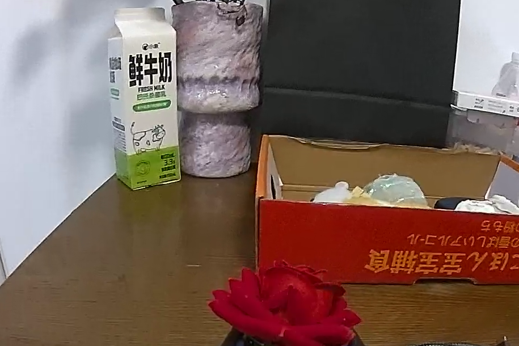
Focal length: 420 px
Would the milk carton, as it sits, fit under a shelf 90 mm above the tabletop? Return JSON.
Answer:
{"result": false}
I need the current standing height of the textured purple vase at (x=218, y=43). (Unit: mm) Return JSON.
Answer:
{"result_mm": 227}
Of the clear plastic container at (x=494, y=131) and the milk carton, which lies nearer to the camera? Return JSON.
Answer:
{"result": "milk carton"}
